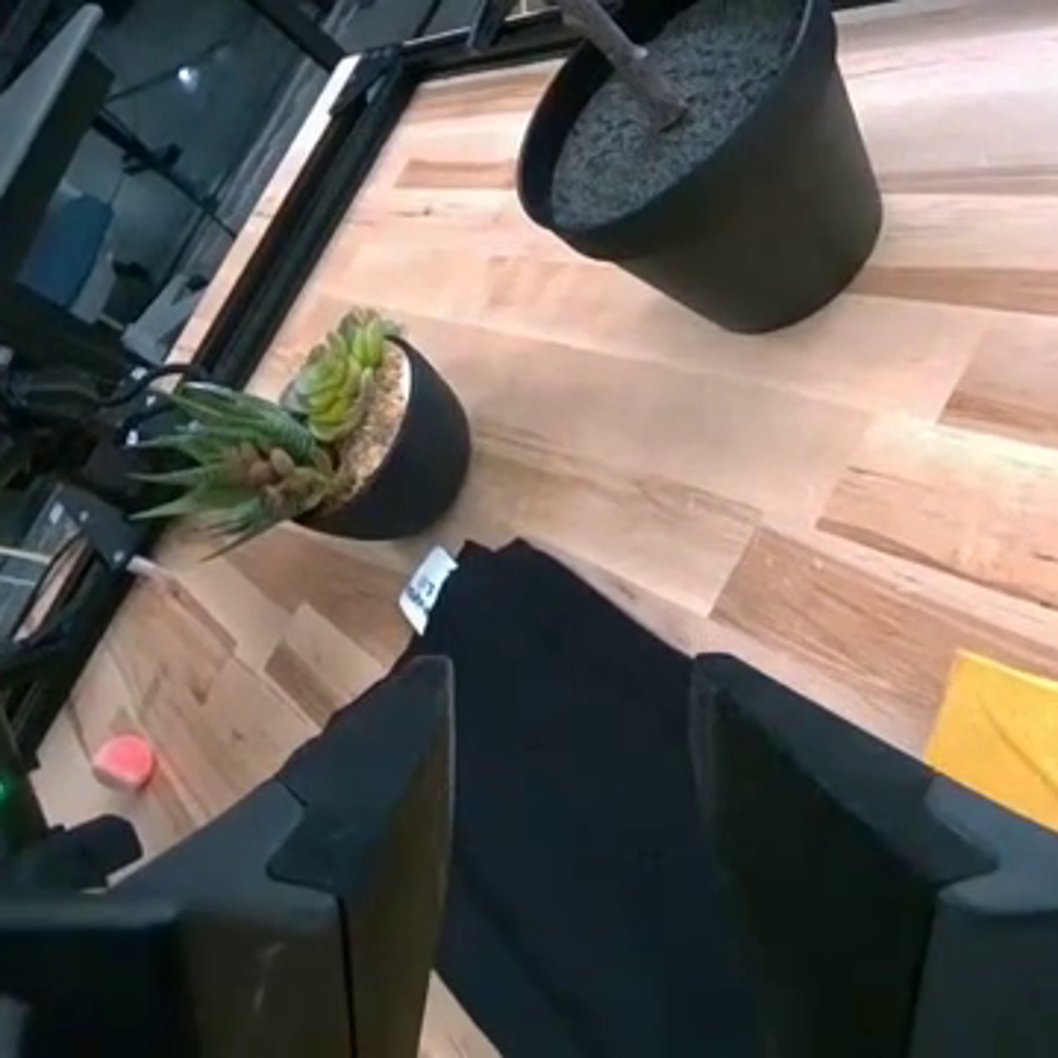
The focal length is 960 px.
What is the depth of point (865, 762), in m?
0.08
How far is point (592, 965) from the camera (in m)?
0.30
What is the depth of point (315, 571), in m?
0.53
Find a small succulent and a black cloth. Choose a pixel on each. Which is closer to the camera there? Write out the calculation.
Small succulent: pixel (330, 395), depth ~ 44.7 cm
Black cloth: pixel (589, 959), depth ~ 30.6 cm
Comparison: 30.6 < 44.7
Answer: black cloth
